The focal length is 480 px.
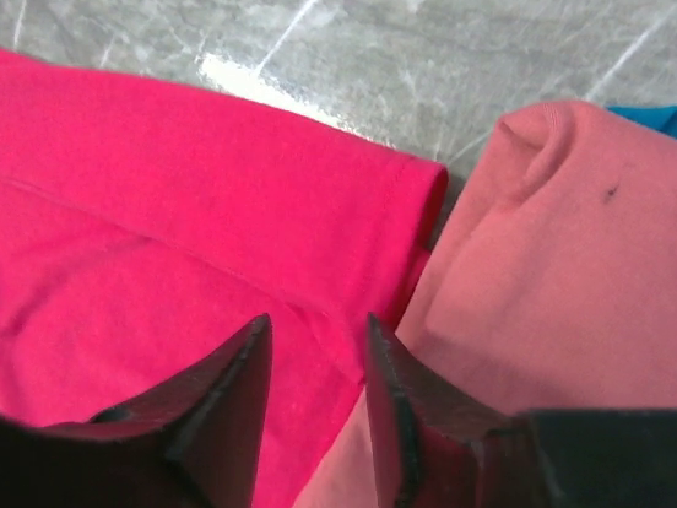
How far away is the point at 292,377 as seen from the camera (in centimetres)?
22.1

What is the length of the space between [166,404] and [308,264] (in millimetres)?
123

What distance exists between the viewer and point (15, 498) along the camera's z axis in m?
0.037

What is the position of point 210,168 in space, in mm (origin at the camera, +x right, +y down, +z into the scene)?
(-59, -39, 221)

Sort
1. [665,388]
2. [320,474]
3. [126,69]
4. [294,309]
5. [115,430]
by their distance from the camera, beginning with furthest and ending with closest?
[126,69], [294,309], [320,474], [665,388], [115,430]

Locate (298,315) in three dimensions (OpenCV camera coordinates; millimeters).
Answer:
(-18, 28, 219)

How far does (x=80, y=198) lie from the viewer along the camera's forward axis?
0.246 m

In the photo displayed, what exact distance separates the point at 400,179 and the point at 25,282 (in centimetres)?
22.3

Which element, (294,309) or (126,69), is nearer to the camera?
(294,309)

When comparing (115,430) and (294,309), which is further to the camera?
(294,309)

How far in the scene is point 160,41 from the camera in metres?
0.238

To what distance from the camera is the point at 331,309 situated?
0.635ft

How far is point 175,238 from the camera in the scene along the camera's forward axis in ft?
0.746

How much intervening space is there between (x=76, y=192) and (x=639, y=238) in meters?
0.247

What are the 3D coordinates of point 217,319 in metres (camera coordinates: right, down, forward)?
(-0.059, 0.032, 0.232)

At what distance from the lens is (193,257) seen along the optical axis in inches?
9.24

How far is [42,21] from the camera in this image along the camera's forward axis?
26.1cm

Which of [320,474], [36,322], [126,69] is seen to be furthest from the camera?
[36,322]

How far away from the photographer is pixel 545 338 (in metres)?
0.143

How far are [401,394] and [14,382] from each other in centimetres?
28.3

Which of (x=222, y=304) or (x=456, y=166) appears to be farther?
(x=222, y=304)

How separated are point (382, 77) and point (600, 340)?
132mm

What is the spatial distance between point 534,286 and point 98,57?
240 mm
